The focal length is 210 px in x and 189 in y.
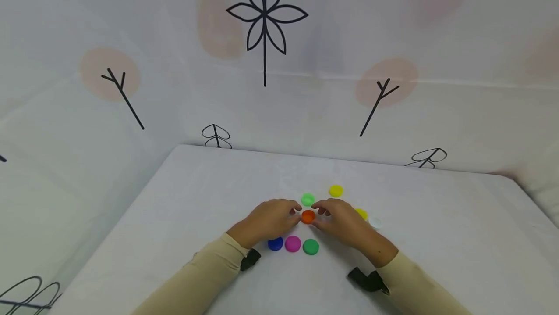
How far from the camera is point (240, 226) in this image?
1.167 ft

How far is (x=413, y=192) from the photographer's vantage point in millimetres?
534

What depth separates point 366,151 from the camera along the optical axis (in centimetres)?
59.7

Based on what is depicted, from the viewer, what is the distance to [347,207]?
0.41m

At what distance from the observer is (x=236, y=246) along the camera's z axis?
32.2 centimetres

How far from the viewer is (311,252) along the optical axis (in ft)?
1.38

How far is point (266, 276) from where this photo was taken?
391 millimetres

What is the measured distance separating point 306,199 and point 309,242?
0.379 ft

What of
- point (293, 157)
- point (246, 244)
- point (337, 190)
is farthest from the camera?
point (293, 157)

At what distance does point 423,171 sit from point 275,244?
47.7cm

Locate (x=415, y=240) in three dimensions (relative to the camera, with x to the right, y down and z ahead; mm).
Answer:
(293, 199, 454)

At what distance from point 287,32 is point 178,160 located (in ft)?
1.52

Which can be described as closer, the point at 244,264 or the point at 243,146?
the point at 244,264

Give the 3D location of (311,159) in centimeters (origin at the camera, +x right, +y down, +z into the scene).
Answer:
(9.9, 0.7, 63.5)

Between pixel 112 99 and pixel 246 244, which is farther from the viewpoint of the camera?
pixel 112 99

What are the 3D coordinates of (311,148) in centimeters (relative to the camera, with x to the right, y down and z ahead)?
(9.2, -3.0, 60.5)

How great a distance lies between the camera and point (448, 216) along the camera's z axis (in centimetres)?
49.1

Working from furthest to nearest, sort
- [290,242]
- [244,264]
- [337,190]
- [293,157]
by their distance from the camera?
[293,157] → [337,190] → [290,242] → [244,264]

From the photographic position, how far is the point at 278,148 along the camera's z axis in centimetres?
63.0

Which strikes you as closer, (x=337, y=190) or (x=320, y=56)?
(x=320, y=56)

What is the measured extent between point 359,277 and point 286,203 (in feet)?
0.65

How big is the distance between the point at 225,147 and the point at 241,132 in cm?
10.2

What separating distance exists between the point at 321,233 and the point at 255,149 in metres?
0.33
